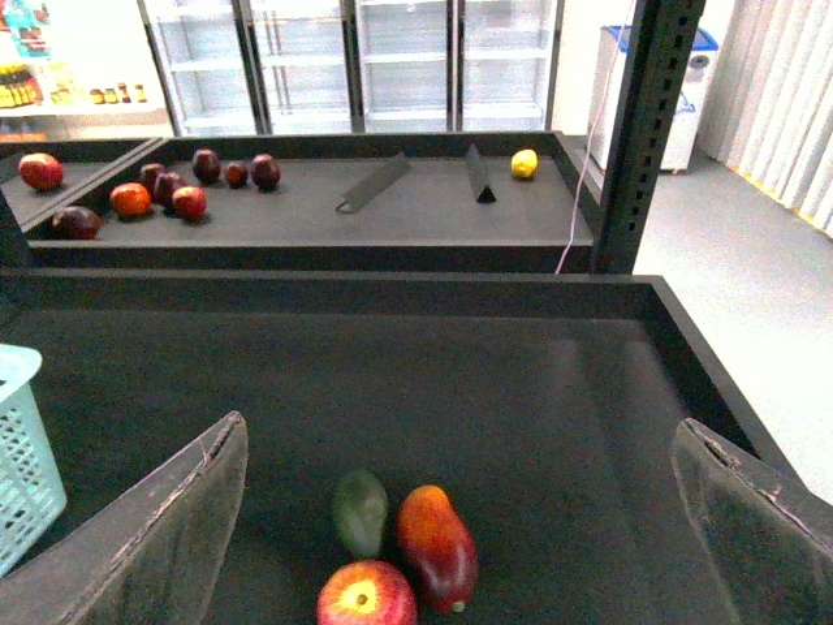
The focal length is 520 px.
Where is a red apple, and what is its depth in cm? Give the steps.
Location: (368, 593)
Opposite edges: (320, 592), (411, 592)
Size in pixels = 411 − 320 = 91 px
Actual size ≈ 7.2 cm
Depth = focal length × actual size ÷ size in pixels = 520 × 7.2 ÷ 91 = 41.1 cm
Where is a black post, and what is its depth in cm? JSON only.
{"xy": [664, 33], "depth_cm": 62.0}
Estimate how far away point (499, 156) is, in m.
1.507
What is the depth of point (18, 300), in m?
0.882
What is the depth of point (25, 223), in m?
1.069
